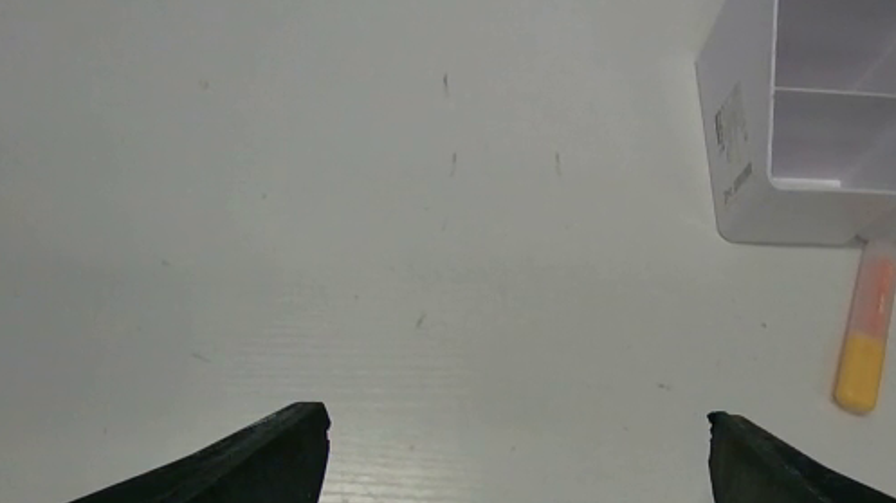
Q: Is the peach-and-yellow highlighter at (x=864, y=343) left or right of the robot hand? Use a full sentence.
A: Relative to the gripper, the peach-and-yellow highlighter at (x=864, y=343) is on the right.
